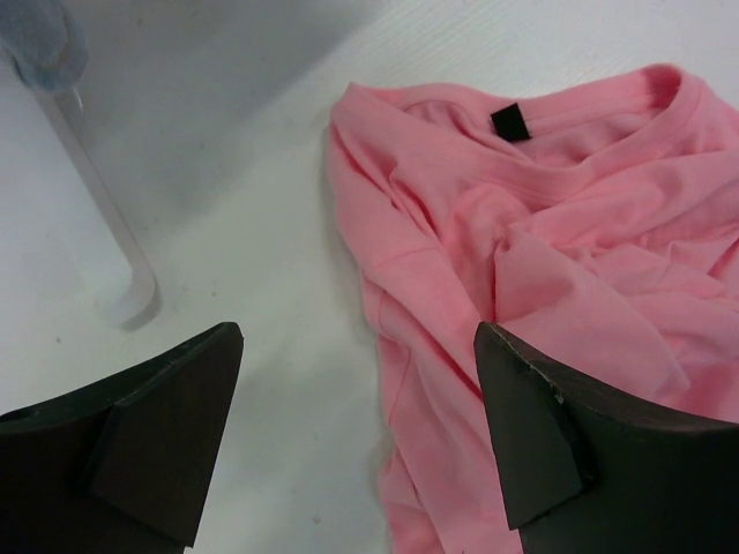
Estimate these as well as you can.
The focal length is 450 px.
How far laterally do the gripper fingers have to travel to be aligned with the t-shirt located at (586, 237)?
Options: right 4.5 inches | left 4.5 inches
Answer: right 4.5 inches
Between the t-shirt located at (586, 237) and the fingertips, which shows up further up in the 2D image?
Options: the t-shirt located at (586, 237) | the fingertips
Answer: the t-shirt located at (586, 237)
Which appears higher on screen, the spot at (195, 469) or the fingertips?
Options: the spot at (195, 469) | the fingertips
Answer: the fingertips
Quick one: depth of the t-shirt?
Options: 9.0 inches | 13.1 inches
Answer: 9.0 inches
